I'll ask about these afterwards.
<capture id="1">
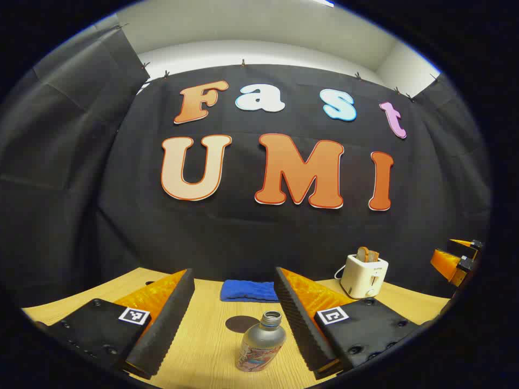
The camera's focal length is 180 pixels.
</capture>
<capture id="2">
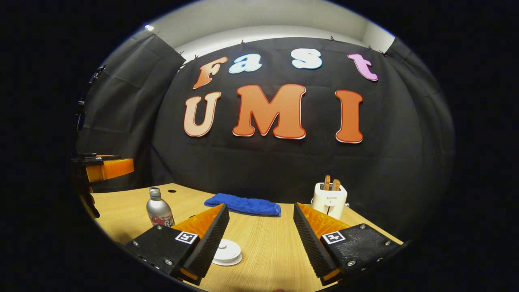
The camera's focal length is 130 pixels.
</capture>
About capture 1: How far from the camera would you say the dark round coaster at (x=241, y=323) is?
323mm
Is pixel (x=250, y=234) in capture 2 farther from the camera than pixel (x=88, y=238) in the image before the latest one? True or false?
False
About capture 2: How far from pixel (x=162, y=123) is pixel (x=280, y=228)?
1225mm
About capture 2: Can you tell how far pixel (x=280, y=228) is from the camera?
395mm
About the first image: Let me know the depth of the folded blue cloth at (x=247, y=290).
490mm
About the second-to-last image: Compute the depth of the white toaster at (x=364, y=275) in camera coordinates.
444mm
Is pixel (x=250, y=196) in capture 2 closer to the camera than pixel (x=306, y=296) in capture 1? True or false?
False
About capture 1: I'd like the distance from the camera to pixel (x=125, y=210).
552mm
